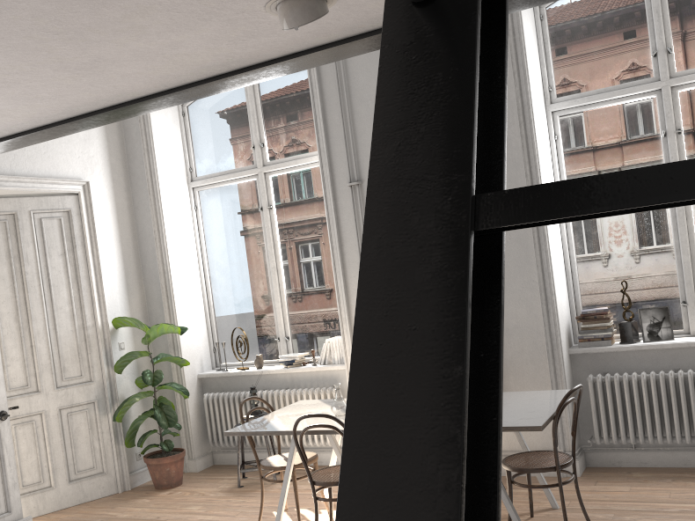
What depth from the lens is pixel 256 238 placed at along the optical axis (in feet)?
25.5

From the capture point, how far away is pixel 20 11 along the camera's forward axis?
5.74 feet

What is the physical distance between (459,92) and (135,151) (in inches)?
298

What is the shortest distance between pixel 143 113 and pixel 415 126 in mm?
2409

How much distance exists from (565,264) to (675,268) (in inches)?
32.0

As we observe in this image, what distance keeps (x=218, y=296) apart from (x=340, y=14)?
615 centimetres

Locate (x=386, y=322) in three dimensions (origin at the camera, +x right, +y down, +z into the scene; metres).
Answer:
(0.03, 0.04, 0.51)

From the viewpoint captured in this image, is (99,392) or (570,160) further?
(99,392)

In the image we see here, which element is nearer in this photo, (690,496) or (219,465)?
(690,496)

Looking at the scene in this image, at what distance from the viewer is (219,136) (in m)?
7.91

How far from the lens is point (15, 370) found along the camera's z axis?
21.8 ft

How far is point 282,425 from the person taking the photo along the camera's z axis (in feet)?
17.6

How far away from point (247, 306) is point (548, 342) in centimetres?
314

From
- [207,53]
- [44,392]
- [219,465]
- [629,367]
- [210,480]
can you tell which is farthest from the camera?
[219,465]

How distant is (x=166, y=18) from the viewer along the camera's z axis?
6.33ft

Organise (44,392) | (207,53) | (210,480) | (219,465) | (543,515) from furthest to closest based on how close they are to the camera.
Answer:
(219,465)
(210,480)
(44,392)
(543,515)
(207,53)

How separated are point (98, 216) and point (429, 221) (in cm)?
724

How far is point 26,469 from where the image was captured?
6.63m

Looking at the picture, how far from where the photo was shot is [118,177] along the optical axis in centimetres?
765

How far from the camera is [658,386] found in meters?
5.98

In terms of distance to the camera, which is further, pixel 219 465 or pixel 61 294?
pixel 219 465

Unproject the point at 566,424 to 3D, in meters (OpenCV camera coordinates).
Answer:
(1.67, 1.26, 6.01)

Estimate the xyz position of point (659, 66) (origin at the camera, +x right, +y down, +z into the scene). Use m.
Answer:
(2.36, -1.46, 6.07)
